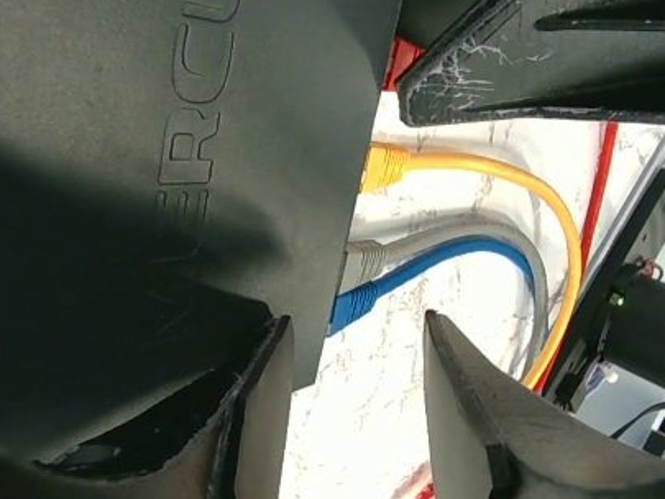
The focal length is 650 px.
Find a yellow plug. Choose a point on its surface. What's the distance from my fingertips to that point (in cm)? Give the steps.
Where the fingertips would meet: at (352, 323), depth ~ 14.9 cm
Yellow plug: at (388, 161), depth ~ 17.8 cm
Ahead = object depth - fingertip depth = 17.8 - 14.9 = 2.9 cm
Right of the fingertips ~ 1.0 cm
Down from the fingertips ~ -4.1 cm
Straight-line distance = sqrt(ahead**2 + right**2 + down**2) = sqrt(2.9**2 + 1.0**2 + (-4.1)**2) = 5.1 cm
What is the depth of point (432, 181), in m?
0.23
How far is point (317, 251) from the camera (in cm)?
15.3
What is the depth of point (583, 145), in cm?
31.8
